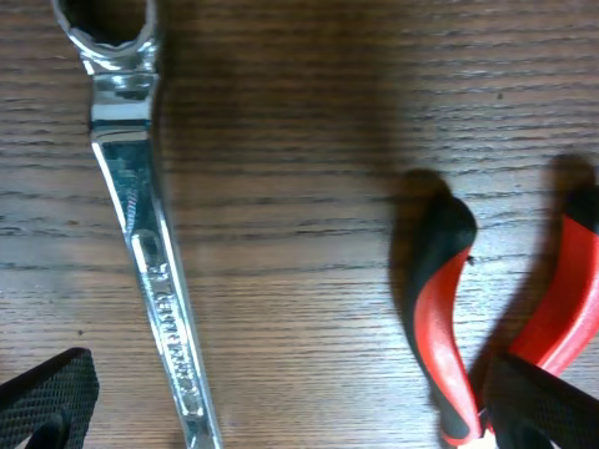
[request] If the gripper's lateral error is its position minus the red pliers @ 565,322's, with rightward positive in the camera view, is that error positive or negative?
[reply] Negative.
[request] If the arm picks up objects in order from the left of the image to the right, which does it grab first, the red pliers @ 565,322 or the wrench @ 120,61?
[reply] The wrench.
